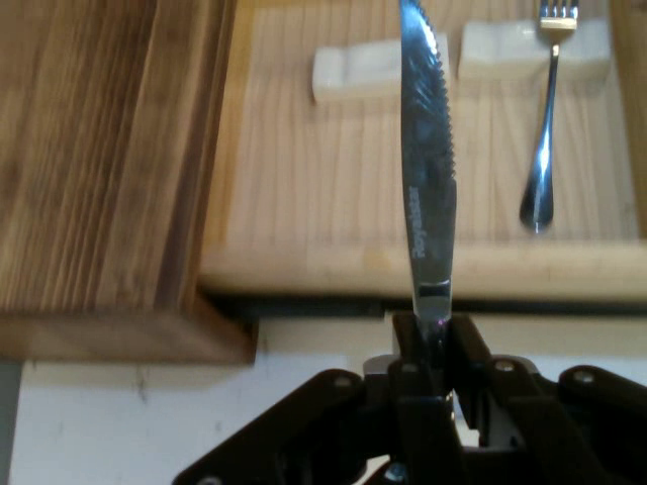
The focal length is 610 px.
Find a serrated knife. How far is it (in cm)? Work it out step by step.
Location: (428, 151)
Opposite edges: (404, 184), (454, 182)
Span in the image = √((454 − 404)² + (184 − 182)²) = 50 px
Actual span ≈ 1.3 cm
Distance = focal length × actual span / span in the image = 610 × 1.3 / 50 = 15.9 cm
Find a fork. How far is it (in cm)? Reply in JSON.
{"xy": [540, 216], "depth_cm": 41.3}
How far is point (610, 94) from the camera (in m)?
0.440
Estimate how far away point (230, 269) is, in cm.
35.0
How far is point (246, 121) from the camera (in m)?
0.492
